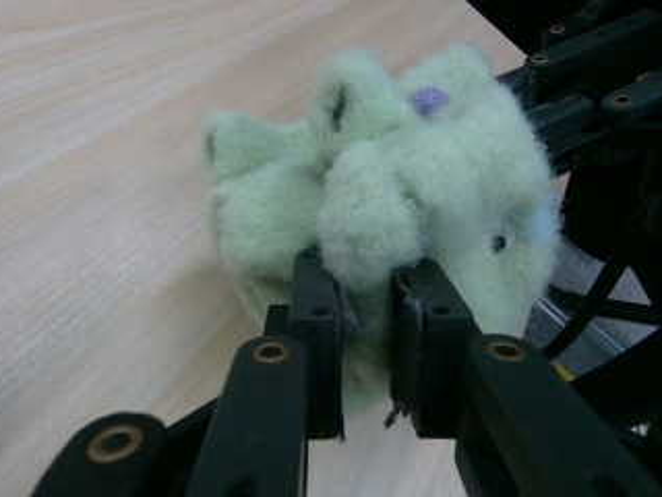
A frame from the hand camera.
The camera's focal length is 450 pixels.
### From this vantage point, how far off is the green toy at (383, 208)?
Approx. 8 centimeters

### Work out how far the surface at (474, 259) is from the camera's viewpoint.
Approx. 9 centimeters

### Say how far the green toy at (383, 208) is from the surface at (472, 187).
Approx. 2 centimeters

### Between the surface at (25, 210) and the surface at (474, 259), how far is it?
Approx. 13 centimeters

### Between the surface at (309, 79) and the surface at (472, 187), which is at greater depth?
The surface at (309, 79)

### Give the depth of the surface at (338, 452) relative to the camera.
Approx. 15 centimeters

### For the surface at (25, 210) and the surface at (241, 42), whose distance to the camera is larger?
The surface at (241, 42)

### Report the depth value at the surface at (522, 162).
Approx. 8 centimeters

